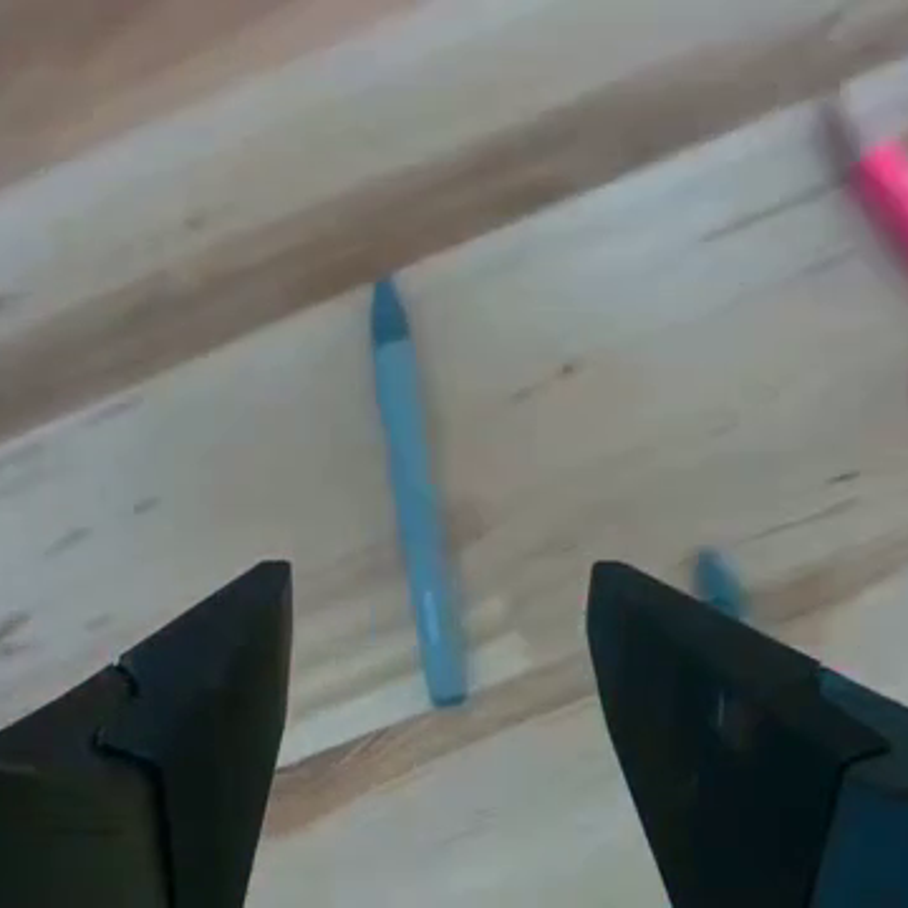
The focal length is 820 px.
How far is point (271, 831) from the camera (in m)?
0.18
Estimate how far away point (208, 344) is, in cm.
16.4
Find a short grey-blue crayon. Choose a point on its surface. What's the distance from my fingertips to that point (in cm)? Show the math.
Where the fingertips would meet: pixel (457, 604), depth ≈ 11.0 cm
Short grey-blue crayon: pixel (414, 505), depth ≈ 16.8 cm
Ahead = object depth - fingertip depth = 16.8 - 11.0 = 5.8 cm
Right of the fingertips ≈ -0.3 cm
Down from the fingertips ≈ -1.0 cm
Straight-line distance = sqrt(ahead^2 + right^2 + down^2) = sqrt(5.8^2 + (-0.3)^2 + (-1.0)^2) = 5.9 cm
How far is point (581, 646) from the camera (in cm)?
17.4
